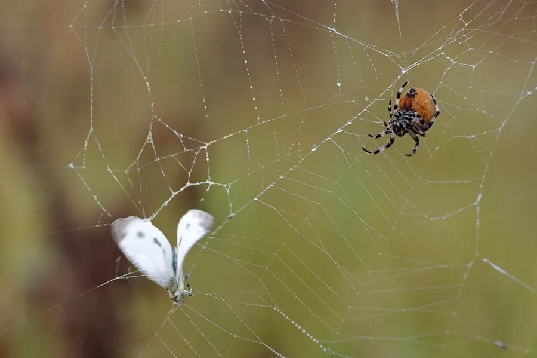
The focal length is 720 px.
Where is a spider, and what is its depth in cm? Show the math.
Pixel: (409, 117)
Edge pixels: (376, 153), (430, 94)
Size in the image = √((430 - 376)² + (153 - 94)²) = 80 px
Physical size ≈ 2.5 cm
Distance = focal length · physical size / size in the image = 720 · 2.5 / 80 = 22.5 cm
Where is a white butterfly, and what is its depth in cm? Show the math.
Pixel: (160, 249)
Edge pixels: (113, 237), (185, 255)
Size in the image = √((185 - 113)² + (255 - 237)²) = 74 px
Physical size ≈ 2.0 cm
Distance = focal length · physical size / size in the image = 720 · 2.0 / 74 = 19.5 cm
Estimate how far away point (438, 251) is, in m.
0.228
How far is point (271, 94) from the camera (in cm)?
23.0
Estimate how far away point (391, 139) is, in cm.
23.5
